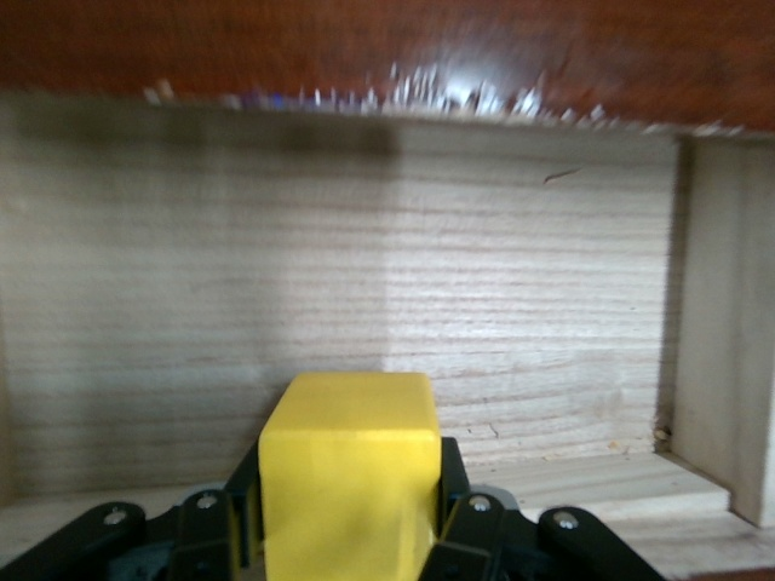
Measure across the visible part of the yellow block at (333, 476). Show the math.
True size ~ 4.8 cm
Opposite edges: (260, 476), (438, 476)
Size in pixels = 438 - 260 = 178 px
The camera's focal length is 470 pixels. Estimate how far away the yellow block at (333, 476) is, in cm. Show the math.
Distance = focal length * true size / size in pixels = 470 * 4.8 / 178 = 12.7 cm
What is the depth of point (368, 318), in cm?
20.1
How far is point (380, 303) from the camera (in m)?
0.20
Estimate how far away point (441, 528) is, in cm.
12.9
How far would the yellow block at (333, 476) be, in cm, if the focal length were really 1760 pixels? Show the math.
Distance = focal length * true size / size in pixels = 1760 * 4.8 / 178 = 47.5 cm
